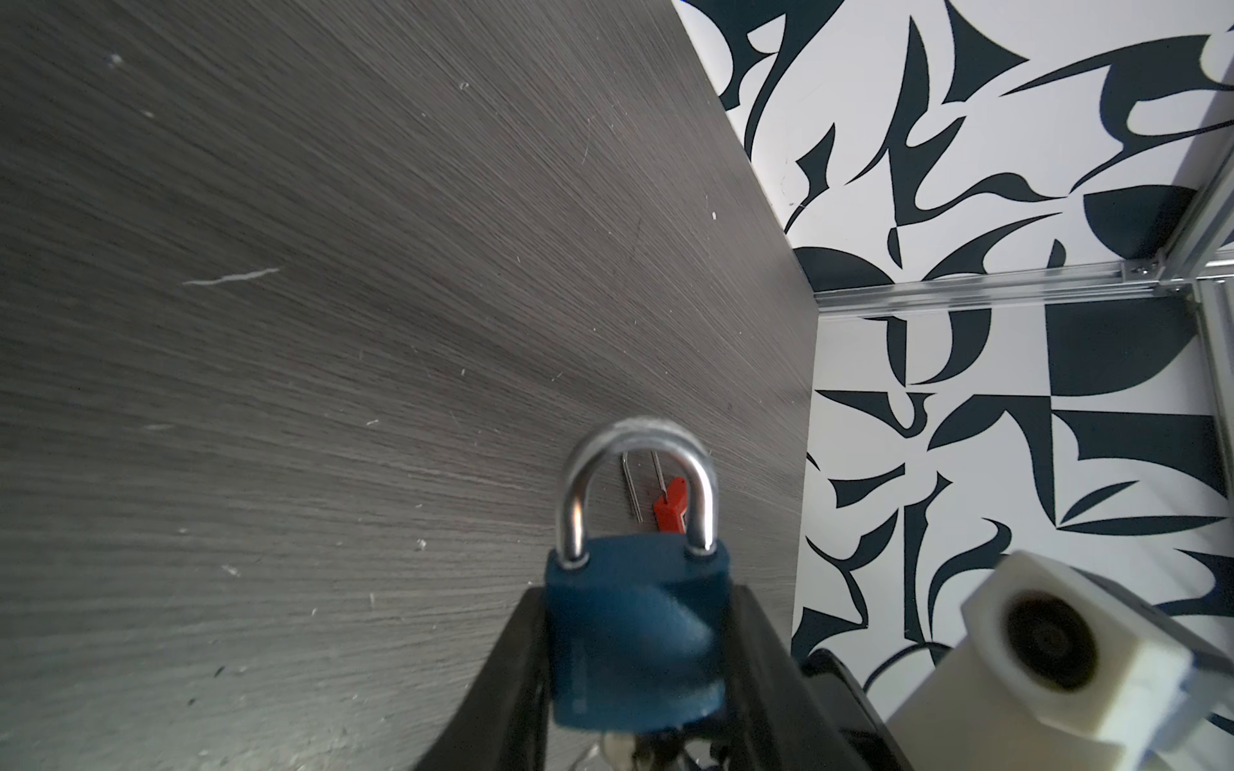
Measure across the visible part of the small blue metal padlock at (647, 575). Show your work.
True size ~ 3.6 cm
Edge pixels: (545, 572), (728, 578)
Apparent size = sqrt((728 - 545)**2 + (578 - 572)**2) = 183 px
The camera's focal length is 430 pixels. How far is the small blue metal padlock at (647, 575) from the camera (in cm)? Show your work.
Depth = focal length * true size / apparent size = 430 * 3.6 / 183 = 8.5 cm
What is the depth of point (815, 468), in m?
0.718
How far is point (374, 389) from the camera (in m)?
0.169
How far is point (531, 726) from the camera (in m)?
0.075
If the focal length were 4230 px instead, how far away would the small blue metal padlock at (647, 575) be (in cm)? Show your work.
Depth = focal length * true size / apparent size = 4230 * 3.6 / 183 = 83.2 cm
